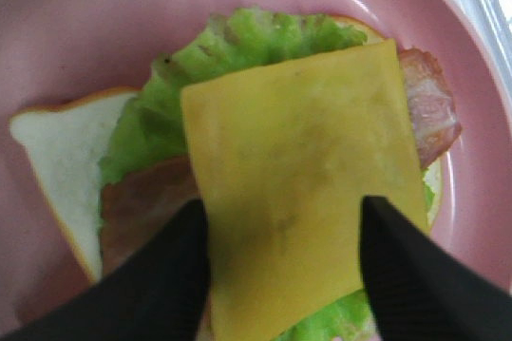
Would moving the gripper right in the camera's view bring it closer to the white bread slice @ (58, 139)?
no
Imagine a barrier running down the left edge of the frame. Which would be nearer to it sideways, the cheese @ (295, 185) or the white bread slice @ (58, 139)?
the white bread slice
